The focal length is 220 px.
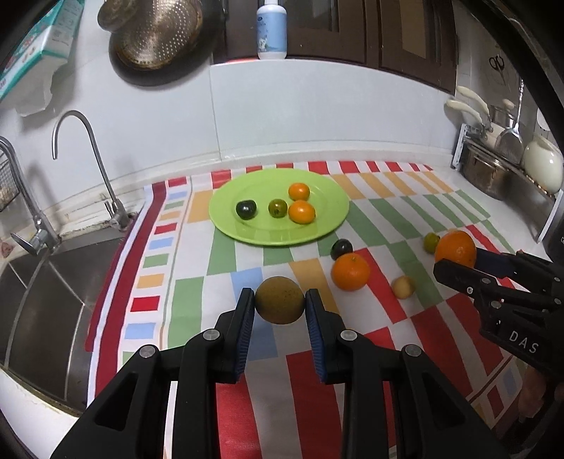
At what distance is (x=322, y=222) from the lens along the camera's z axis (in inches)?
11.54

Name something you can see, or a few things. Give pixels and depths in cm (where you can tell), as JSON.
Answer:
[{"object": "tap", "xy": [97, 155]}, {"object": "colander", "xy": [154, 31]}, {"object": "green plate", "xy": [327, 226], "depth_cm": 28.1}, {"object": "bottle", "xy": [271, 28]}, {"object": "brownish-yellow round fruit", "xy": [280, 299], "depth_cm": 11.0}, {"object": "small yellow fruit", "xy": [404, 287], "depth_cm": 19.6}]

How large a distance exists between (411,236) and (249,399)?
0.30 metres

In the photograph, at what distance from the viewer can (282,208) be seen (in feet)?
1.00

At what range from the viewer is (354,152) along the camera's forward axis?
0.45m

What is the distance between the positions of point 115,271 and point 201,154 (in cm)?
28.3

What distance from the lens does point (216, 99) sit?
0.34m

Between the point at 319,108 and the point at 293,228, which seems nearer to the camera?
the point at 293,228

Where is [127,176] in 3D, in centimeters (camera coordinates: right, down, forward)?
(-34.0, -14.2, 38.3)

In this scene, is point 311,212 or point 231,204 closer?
point 311,212

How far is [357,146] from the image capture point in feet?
1.50

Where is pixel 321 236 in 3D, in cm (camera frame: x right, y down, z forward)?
(5.2, -0.5, 26.5)

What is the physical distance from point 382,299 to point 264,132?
1.225ft

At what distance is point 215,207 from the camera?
324 mm

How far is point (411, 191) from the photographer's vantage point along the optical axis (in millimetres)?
386

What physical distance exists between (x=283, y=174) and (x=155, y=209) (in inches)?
10.26

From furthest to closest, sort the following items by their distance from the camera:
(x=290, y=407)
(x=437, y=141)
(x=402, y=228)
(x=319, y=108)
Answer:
(x=437, y=141) → (x=319, y=108) → (x=402, y=228) → (x=290, y=407)

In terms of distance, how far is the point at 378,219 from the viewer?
1.036 ft
